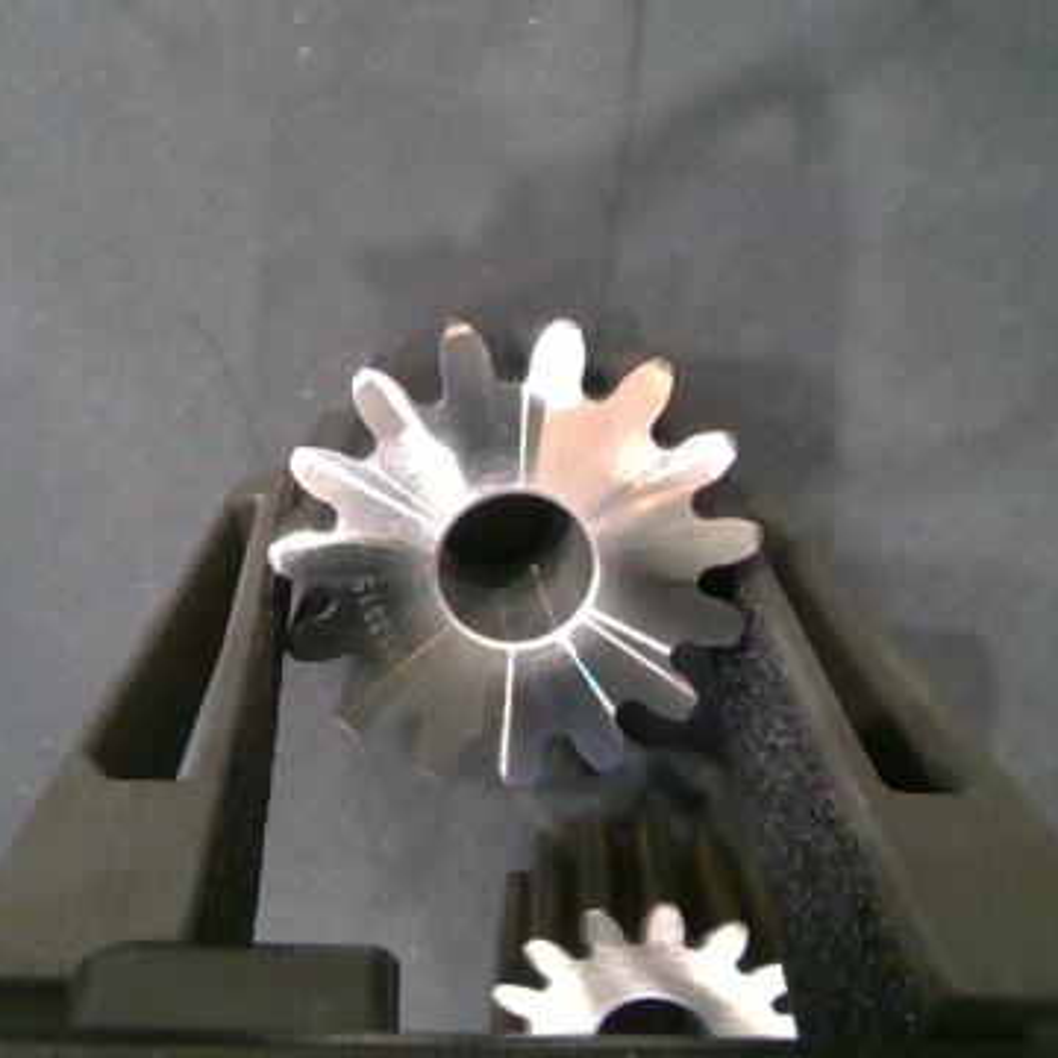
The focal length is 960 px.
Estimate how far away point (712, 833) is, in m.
0.135
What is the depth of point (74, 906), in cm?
6.7
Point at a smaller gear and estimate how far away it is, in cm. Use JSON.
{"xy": [630, 971], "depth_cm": 11.6}
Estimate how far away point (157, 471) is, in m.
0.138
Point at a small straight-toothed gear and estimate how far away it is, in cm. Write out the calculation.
Location: (492, 618)
Edge pixels: (441, 371), (620, 758)
Apparent size = √((620 - 441)² + (758 - 371)²) = 426 px
True size ≈ 4.7 cm
Distance = focal length × true size / apparent size = 960 × 4.7 / 426 = 10.6 cm
